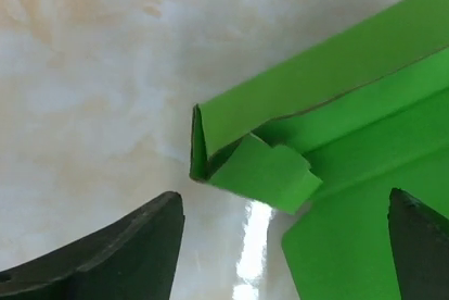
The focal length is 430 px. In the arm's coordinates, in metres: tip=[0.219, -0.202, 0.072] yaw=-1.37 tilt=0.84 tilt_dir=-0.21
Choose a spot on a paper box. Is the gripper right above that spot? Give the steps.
Paper box: at (433, 101)
Where the gripper would land: (266, 191)
Offset right in the image ~ 0.078 m
Offset up in the image ~ 0.033 m
Image right, in the arm's axes = (cos(yaw), sin(yaw)) = (cos(-1.37), sin(-1.37)) = (0.199, -0.980)
Image up, in the arm's axes = (-sin(yaw), cos(yaw)) = (0.980, 0.199)
Move = offset right * image right + offset up * image up = 0.078 * (0.199, -0.980) + 0.033 * (0.980, 0.199) = (0.048, -0.070) m
Goal = tip + move = (0.219, -0.202) + (0.048, -0.070) = (0.267, -0.272) m
Length of the move = sqrt(0.048**2 + (-0.070)**2) = 0.085 m
Lined up (within 0.02 m)? 0.085 >= 0.02, so no
